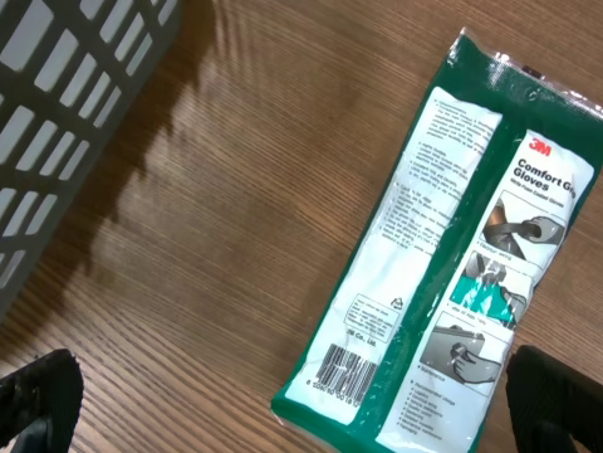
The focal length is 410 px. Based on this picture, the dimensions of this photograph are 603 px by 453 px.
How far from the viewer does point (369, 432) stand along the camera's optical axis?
0.880 ft

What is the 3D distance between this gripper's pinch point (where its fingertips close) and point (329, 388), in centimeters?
18.7

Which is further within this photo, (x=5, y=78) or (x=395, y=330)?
(x=395, y=330)

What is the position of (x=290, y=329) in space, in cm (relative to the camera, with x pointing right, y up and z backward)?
(-0.7, -7.1, -28.4)

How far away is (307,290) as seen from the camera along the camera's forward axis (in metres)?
0.286

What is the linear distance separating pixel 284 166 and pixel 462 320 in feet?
0.531

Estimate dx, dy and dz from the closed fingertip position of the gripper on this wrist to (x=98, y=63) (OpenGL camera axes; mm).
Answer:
(-98, 114, -104)

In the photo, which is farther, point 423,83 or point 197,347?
point 423,83

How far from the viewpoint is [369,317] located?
273mm

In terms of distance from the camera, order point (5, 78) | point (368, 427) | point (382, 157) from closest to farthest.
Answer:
point (5, 78) < point (368, 427) < point (382, 157)

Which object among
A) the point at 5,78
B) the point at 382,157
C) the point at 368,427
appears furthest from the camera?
the point at 382,157

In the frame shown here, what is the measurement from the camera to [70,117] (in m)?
0.202

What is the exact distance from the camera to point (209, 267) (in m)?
0.284

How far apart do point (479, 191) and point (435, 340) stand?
10.6 cm

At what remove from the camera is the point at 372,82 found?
0.981 feet

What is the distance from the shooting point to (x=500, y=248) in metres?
0.281

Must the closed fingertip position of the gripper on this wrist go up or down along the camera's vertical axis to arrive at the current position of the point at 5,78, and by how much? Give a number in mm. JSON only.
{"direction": "up", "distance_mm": 87}

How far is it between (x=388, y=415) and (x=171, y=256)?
18.2 cm

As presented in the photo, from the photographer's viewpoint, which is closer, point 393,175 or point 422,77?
point 393,175

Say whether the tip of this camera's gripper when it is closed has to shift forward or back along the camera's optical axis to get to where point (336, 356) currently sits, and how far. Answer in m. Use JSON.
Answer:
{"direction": "forward", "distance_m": 0.173}

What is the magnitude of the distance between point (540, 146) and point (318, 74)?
6.48 inches

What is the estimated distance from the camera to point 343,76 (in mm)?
298

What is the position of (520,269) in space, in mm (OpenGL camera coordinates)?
(150, -30, -280)

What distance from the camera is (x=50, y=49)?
0.521ft

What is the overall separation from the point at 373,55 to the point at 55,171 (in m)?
0.225

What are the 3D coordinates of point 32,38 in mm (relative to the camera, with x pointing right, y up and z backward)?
(-98, 68, -146)

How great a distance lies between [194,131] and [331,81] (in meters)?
0.105
